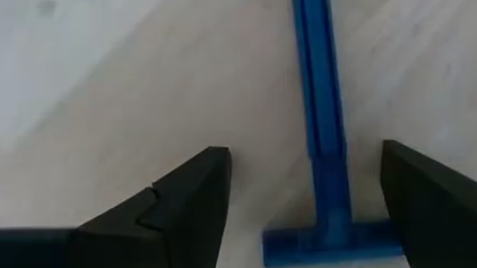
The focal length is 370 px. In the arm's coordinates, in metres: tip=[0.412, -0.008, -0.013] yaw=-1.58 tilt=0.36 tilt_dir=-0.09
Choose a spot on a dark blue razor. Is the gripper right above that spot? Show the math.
Dark blue razor: at (317, 76)
Spot straight below the gripper: (303, 153)
Gap right in the picture: about 0.003 m
Gap up in the picture: about 0.022 m
Picture right, in the arm's axes = (cos(yaw), sin(yaw)) = (cos(-1.58), sin(-1.58)) = (-0.009, -1.000)
Picture up, in the arm's axes = (-sin(yaw), cos(yaw)) = (1.000, -0.009)
Move = gap right * picture right + gap up * picture up = 0.003 * (-0.009, -1.000) + 0.022 * (1.000, -0.009) = (0.022, -0.003) m
Goal = tip + move = (0.412, -0.008) + (0.022, -0.003) = (0.434, -0.011) m
Distance to move = sqrt(0.022^2 + (-0.003)^2) = 0.022 m
Lined up (within 0.02 m)? 0.022 >= 0.02, so no
